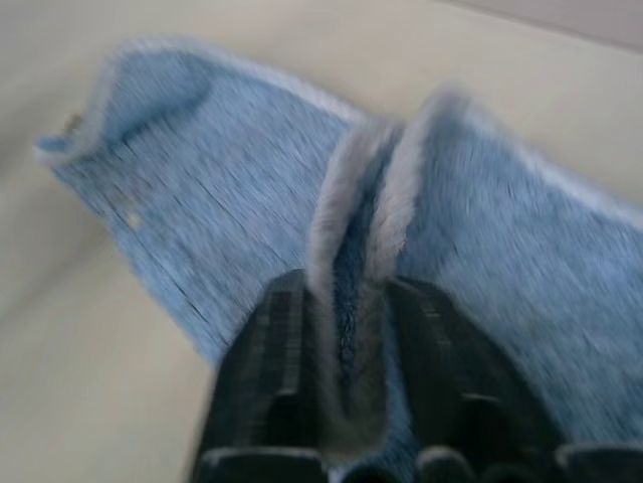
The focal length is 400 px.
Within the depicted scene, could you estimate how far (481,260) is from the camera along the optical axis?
0.105 meters

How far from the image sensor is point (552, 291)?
10.9 centimetres

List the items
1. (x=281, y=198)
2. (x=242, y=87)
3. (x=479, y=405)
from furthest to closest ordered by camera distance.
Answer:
1. (x=242, y=87)
2. (x=281, y=198)
3. (x=479, y=405)

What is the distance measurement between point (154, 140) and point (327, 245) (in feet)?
0.359

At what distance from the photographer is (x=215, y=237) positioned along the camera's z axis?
13.5 centimetres

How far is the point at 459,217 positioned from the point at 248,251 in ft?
0.215

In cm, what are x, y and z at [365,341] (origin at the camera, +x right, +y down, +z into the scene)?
(1.2, 2.4, 9.4)

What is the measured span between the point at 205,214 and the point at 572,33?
19.3 centimetres

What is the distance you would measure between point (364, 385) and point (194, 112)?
141 millimetres

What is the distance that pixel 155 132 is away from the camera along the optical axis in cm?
17.2

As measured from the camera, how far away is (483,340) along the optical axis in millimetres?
70

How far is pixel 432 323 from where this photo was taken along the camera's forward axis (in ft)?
0.241

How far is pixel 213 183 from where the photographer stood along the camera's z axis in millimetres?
149

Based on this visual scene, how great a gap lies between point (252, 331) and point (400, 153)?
71 millimetres

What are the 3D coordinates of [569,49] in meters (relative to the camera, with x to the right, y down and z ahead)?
(0.118, -0.089, 0.183)

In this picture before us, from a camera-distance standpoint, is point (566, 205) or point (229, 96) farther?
point (229, 96)

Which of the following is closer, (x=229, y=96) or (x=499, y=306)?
(x=499, y=306)

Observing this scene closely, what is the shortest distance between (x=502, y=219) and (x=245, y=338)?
79 mm

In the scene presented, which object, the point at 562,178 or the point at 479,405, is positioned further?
the point at 562,178

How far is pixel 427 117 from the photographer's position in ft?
0.401

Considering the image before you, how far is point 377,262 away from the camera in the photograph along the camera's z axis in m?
0.103

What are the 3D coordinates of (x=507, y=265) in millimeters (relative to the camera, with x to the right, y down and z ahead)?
(53, 7, 109)

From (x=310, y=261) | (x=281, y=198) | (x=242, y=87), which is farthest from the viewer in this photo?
(x=242, y=87)
